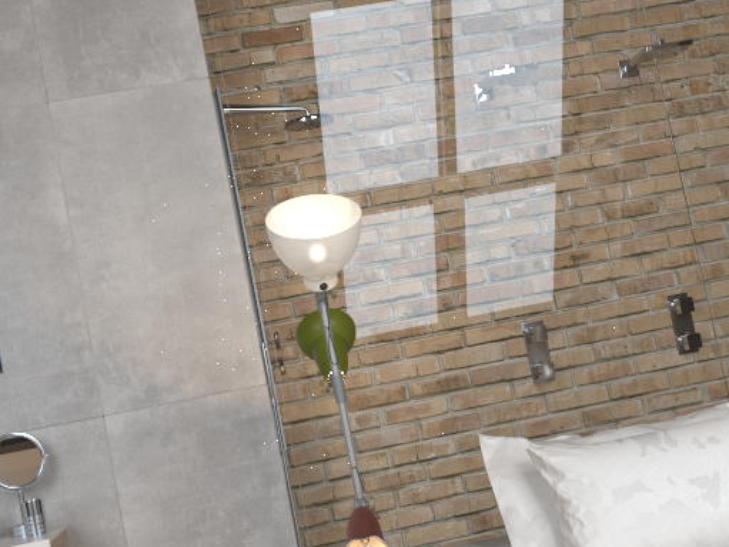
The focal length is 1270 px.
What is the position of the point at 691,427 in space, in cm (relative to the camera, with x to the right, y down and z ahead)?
(92, 43, 353)

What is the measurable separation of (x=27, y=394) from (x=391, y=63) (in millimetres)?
1695

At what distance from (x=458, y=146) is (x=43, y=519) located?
1.79 m

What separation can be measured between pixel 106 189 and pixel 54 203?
18cm

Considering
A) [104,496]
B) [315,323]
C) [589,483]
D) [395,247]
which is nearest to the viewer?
[589,483]

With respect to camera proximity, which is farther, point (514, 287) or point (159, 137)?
point (159, 137)

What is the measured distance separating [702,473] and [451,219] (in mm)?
1128

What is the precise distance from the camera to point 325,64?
4.01 m

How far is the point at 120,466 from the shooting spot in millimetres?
4400

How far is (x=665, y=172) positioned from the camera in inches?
162

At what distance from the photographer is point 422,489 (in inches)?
154

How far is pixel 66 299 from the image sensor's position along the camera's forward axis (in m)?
4.44

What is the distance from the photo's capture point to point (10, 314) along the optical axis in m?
4.41

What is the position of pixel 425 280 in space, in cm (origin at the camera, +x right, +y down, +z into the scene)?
(19, 2, 398)

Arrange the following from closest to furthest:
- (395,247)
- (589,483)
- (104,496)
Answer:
(589,483)
(395,247)
(104,496)

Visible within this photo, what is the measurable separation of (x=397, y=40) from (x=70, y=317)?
150 centimetres

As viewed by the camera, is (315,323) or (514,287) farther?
(514,287)

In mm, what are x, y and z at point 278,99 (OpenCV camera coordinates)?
(-268, -546, 3977)

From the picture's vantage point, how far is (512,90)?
161 inches

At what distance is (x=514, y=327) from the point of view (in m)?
4.00

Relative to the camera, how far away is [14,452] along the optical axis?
4.25m

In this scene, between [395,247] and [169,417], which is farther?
[169,417]

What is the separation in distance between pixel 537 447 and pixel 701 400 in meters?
0.80
